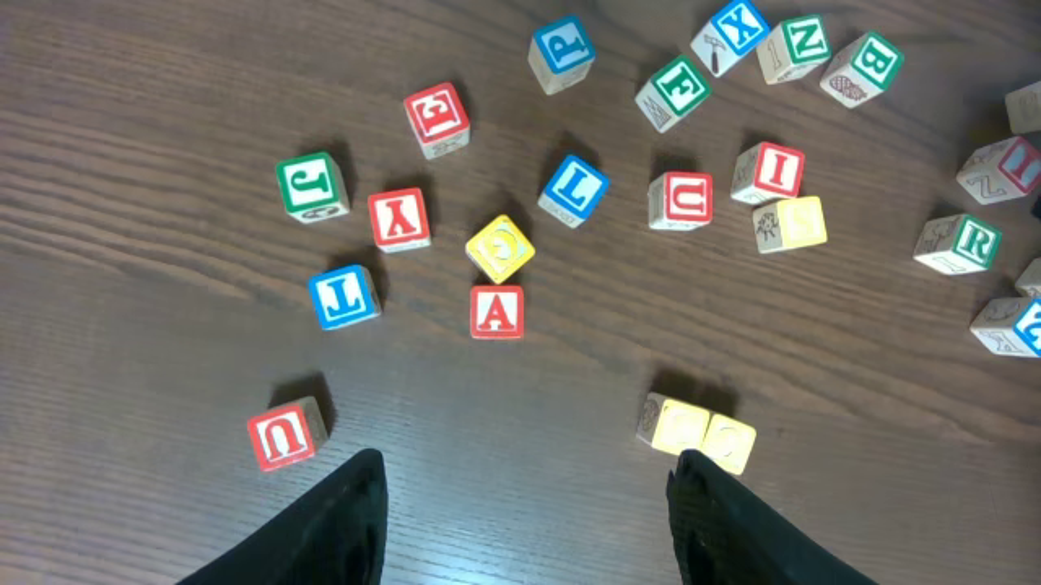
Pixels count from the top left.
Estimate the yellow block at (x=500, y=251)'s real width, not how big it looks in the image. (in millimetres) Answer in JSON.
Answer:
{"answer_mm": 30}
